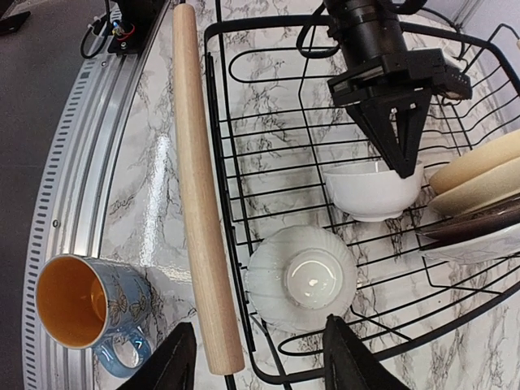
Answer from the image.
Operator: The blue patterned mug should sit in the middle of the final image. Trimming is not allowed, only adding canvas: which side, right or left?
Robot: Left
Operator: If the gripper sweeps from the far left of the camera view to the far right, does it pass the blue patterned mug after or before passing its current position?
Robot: Before
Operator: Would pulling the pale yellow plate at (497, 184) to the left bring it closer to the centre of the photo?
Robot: Yes
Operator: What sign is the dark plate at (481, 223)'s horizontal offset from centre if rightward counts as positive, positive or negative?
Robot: Positive
